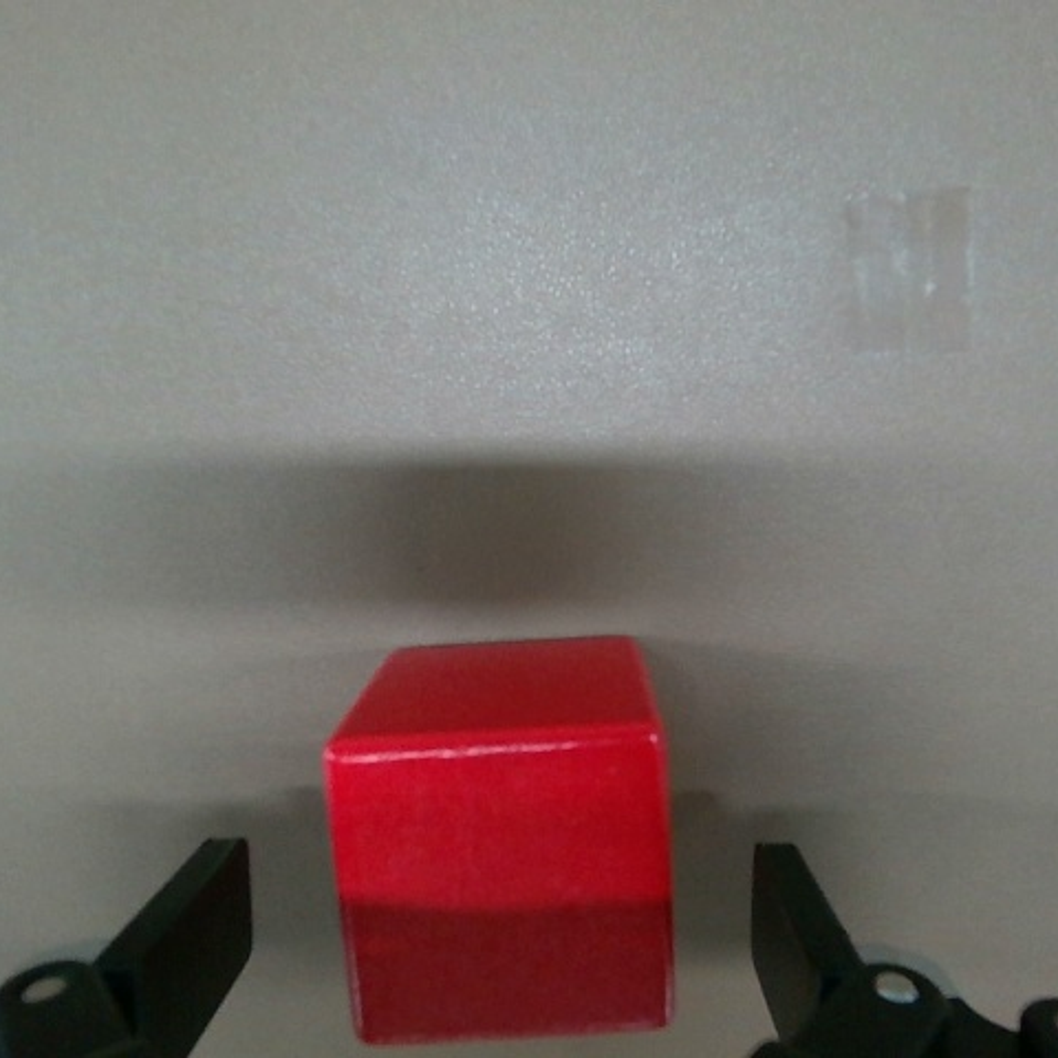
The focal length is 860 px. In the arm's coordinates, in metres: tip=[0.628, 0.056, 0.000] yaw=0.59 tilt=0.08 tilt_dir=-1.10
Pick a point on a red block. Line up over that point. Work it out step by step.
Red block: pixel (501, 834)
Where the gripper would land: (504, 861)
Error right in the image ~ 0.004 m
Error up in the image ~ 0.025 m
Image right, in the arm's axes = (cos(yaw), sin(yaw)) = (cos(0.59), sin(0.59)) = (0.831, 0.556)
Image up, in the arm's axes = (-sin(yaw), cos(yaw)) = (-0.556, 0.831)
Move = error right * image right + error up * image up = 0.004 * (0.831, 0.556) + 0.025 * (-0.556, 0.831) = (-0.011, 0.023) m
New position = tip + move = (0.628, 0.056) + (-0.011, 0.023) = (0.617, 0.079) m
Distance to move = sqrt((-0.011)**2 + 0.023**2) = 0.025 m
Lined up before the move (within 0.02 m)? 0.025 >= 0.02, so no
